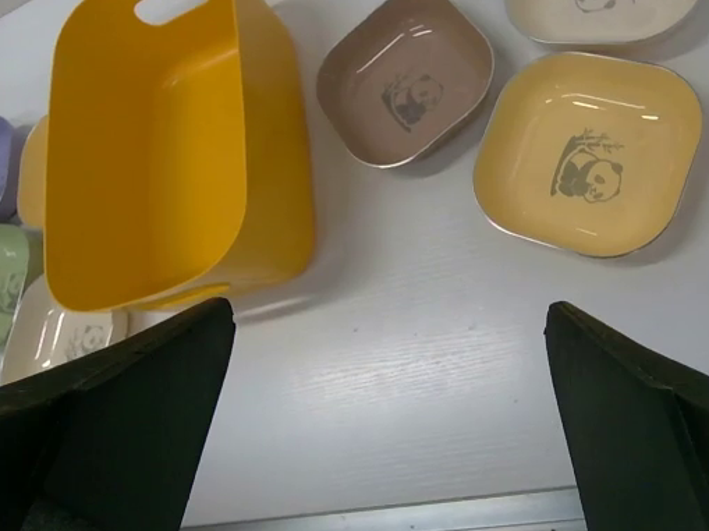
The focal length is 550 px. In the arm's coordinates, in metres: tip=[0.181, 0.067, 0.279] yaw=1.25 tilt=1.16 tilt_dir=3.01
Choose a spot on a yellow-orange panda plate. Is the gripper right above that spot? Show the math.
Yellow-orange panda plate: at (592, 135)
Where the gripper would land: (554, 357)
Offset right in the image ≈ 0.039 m
Offset up in the image ≈ 0.166 m
Image right, in the arm's axes = (cos(yaw), sin(yaw)) = (cos(1.25), sin(1.25)) = (0.315, 0.949)
Image up, in the arm's axes = (-sin(yaw), cos(yaw)) = (-0.949, 0.315)
Move = offset right × image right + offset up × image up = 0.039 × (0.315, 0.949) + 0.166 × (-0.949, 0.315) = (-0.145, 0.089) m
Target = tip + move = (0.181, 0.067) + (-0.145, 0.089) = (0.036, 0.156) m
Length of the move = √((-0.145)² + 0.089²) = 0.170 m
Lined up (within 0.02 m)? 0.170 ≥ 0.02, so no
